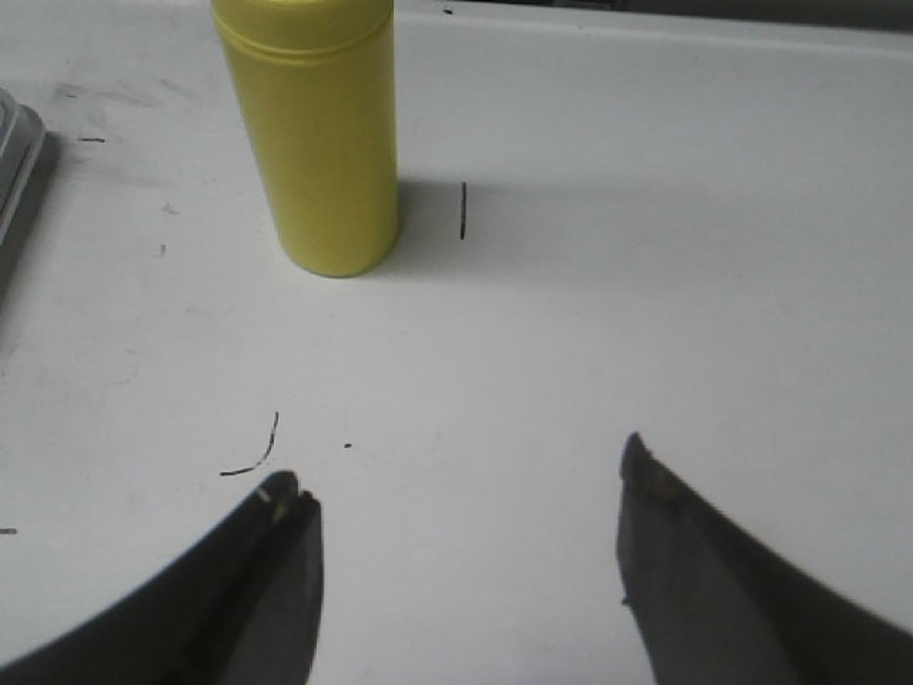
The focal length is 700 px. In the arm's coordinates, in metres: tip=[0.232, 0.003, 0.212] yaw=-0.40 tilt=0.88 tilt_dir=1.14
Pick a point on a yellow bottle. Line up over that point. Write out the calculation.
Yellow bottle: pixel (308, 60)
Going straight down, the gripper lands at: (454, 644)
Error right in the picture ≈ -0.048 m
Error up in the picture ≈ 0.163 m
Picture right, in the arm's axes = (cos(yaw), sin(yaw)) = (cos(-0.40), sin(-0.40)) = (0.921, -0.389)
Picture up, in the arm's axes = (-sin(yaw), cos(yaw)) = (0.389, 0.921)
Move = error right × picture right + error up × picture up = -0.048 × (0.921, -0.389) + 0.163 × (0.389, 0.921) = (0.019, 0.169) m
Target = tip + move = (0.232, 0.003) + (0.019, 0.169) = (0.251, 0.172) m
Length of the move = √(0.019² + 0.169²) = 0.170 m
Lined up before moving (within 0.02 m)? 0.170 ≥ 0.02, so no
